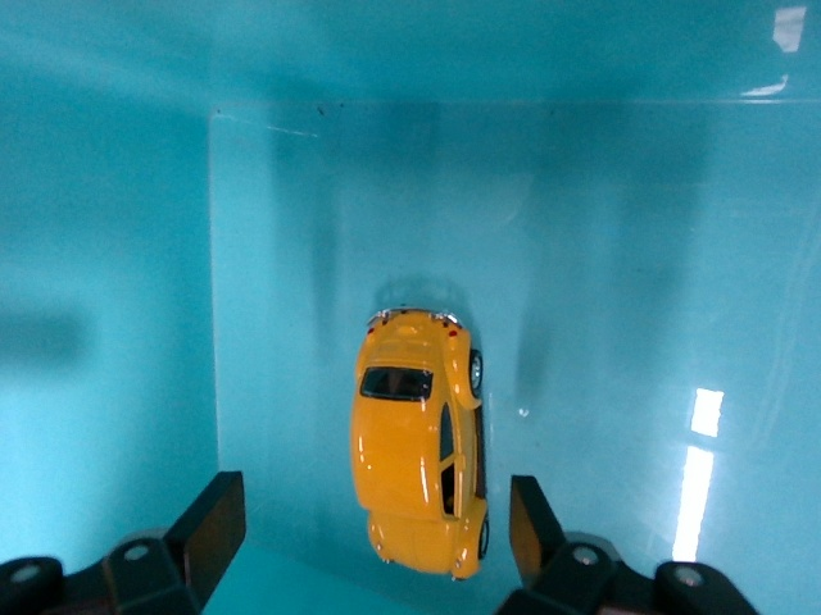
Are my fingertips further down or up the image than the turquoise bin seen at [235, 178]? The fingertips are further down in the image.
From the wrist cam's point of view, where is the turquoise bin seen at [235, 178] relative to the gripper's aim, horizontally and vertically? Adjust 7cm to the left and 11cm up.
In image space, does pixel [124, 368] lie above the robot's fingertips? Yes.
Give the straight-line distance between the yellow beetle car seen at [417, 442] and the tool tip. approx 2cm
